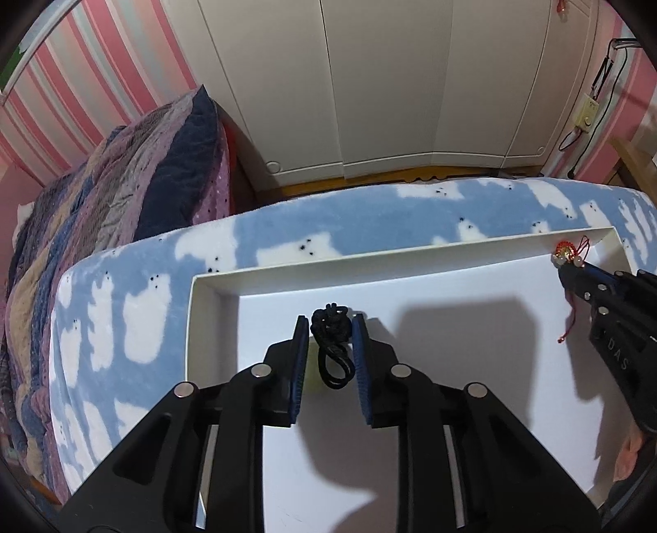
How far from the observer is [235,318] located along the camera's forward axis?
147 mm

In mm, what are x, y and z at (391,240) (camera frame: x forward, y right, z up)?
(159, 41, 14)

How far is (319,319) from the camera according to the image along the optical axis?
0.122 metres

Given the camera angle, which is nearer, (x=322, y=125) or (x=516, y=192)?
(x=516, y=192)

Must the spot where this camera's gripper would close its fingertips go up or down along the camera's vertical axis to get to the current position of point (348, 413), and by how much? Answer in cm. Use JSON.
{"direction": "down", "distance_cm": 4.7}

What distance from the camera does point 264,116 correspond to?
746 mm

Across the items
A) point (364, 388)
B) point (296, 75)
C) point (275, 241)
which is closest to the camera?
point (364, 388)

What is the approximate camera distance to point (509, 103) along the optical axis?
0.672 meters

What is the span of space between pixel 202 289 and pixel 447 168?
46.37 inches

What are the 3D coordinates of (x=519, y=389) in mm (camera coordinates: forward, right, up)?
(109, 119, -79)

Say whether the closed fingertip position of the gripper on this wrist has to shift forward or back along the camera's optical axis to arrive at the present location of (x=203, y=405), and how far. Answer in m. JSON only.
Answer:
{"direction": "back", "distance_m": 0.069}

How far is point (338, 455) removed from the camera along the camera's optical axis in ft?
0.358

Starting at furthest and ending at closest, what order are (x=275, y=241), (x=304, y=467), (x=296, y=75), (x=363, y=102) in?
(x=363, y=102)
(x=296, y=75)
(x=275, y=241)
(x=304, y=467)

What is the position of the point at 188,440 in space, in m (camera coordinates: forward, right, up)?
(0.046, -0.036, -0.046)

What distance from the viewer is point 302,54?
55.9cm

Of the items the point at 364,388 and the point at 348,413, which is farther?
the point at 348,413

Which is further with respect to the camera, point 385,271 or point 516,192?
point 516,192

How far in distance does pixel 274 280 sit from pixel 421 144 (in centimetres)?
101.0

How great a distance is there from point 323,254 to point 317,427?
0.104 metres

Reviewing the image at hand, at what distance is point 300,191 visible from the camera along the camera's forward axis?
110.7cm

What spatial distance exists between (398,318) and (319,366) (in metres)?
0.052

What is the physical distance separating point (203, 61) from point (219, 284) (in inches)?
30.88

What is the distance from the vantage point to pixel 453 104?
731mm

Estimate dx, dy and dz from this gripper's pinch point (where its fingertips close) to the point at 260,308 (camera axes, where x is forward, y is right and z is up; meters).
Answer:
(0.018, -0.041, 0.007)

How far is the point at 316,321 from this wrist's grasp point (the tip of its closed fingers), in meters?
0.012

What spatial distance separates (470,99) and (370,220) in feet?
3.083

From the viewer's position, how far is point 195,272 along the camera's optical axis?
0.162m
